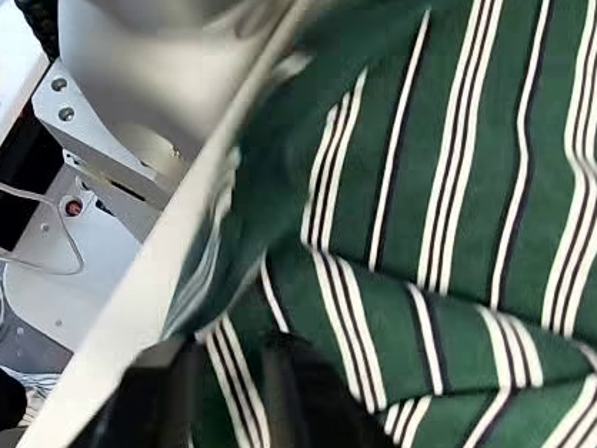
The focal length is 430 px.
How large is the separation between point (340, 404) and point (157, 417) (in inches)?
1.18

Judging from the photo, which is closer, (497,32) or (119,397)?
(119,397)

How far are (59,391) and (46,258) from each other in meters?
0.669

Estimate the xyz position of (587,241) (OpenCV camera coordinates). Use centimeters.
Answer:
(8.2, 0.6, 13.6)

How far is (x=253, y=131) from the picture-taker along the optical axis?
0.146 m

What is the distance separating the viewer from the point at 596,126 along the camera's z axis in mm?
150

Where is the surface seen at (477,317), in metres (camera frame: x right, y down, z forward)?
(0.049, 0.026, 0.125)

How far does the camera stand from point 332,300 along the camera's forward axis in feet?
0.398

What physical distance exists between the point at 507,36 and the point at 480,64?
0.013 meters

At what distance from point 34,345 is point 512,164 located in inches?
40.44

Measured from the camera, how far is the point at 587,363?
122 mm

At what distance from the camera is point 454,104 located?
5.85 inches

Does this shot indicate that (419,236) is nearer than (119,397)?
No

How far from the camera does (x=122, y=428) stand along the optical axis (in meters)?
0.060

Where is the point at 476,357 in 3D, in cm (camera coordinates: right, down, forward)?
(4.8, 3.6, 12.0)

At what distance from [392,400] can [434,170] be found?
70mm

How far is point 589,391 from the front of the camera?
0.386 ft

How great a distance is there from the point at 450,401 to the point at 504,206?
0.195 feet

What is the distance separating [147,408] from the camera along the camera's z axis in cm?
6.3

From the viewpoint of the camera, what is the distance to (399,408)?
0.117 meters
